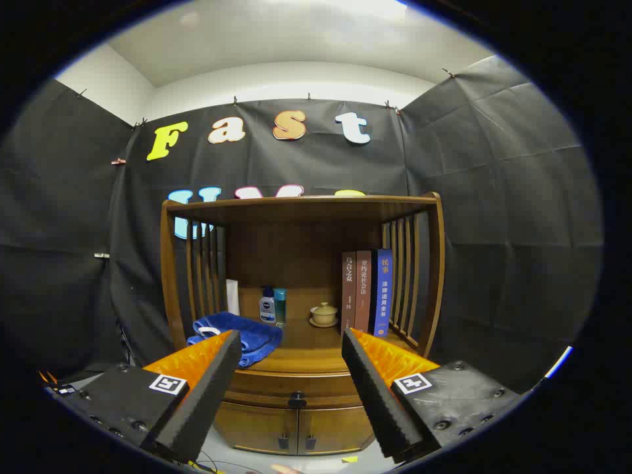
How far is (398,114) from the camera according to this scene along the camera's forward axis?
1230 millimetres

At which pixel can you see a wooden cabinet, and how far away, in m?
(299, 309), 0.696 m

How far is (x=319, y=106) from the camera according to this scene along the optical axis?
1.190 metres

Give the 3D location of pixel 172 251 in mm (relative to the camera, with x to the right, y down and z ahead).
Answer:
(-291, 30, 368)

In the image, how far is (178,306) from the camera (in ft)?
1.200

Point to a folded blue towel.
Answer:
(243, 336)

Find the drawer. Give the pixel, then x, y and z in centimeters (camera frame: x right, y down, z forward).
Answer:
(292, 383), at (-3.7, 32.7, 32.5)

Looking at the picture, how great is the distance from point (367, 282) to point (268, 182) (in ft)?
2.720

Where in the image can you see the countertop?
(305, 336)

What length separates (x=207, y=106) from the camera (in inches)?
43.66

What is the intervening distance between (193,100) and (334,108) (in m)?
1.063

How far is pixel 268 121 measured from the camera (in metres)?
1.143

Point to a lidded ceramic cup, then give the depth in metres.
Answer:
[324, 314], 0.592 metres

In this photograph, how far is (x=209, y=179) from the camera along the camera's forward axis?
3.506 feet

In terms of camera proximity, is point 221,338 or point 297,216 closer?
point 221,338

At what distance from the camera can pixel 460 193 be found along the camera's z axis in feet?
2.822

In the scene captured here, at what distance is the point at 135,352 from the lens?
0.851 m

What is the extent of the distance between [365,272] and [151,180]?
1.318 metres

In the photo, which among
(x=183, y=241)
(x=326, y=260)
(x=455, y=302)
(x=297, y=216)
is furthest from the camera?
(x=183, y=241)

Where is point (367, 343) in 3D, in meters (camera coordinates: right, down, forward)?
(0.033, 0.075, 0.116)

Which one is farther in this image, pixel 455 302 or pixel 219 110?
pixel 219 110

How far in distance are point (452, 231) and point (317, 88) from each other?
1.410 metres
